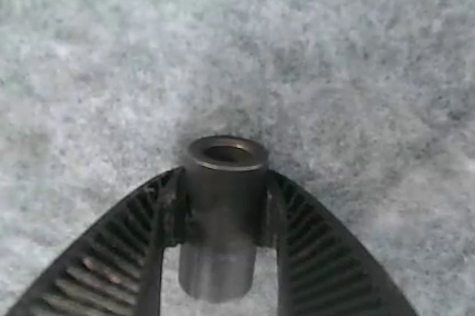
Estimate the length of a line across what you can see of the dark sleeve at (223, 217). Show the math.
Physical size ≈ 3.9 cm
Edge pixels: (223, 136), (223, 302)
Size in the image = 302 - 136 = 166 px
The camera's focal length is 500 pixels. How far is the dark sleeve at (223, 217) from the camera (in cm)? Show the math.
Distance = focal length · physical size / size in the image = 500 · 3.9 / 166 = 11.7 cm
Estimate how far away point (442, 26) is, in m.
0.11
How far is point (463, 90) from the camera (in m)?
0.11
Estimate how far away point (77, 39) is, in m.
0.11
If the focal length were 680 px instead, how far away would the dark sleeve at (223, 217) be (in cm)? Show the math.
Distance = focal length · physical size / size in the image = 680 · 3.9 / 166 = 16.0 cm
